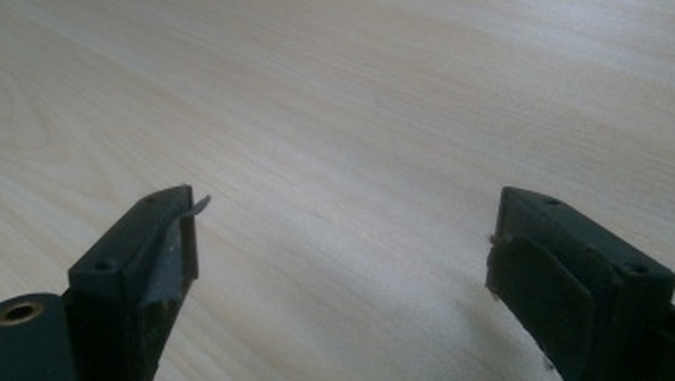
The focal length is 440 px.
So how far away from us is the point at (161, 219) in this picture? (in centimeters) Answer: approximately 7.9 cm
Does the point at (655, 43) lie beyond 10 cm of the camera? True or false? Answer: true
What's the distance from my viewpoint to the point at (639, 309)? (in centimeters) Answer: approximately 6.6 cm
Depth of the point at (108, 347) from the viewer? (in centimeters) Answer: approximately 6.5 cm
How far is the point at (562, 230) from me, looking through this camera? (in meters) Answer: approximately 0.076 m
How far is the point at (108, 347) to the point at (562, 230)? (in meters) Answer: approximately 0.075 m
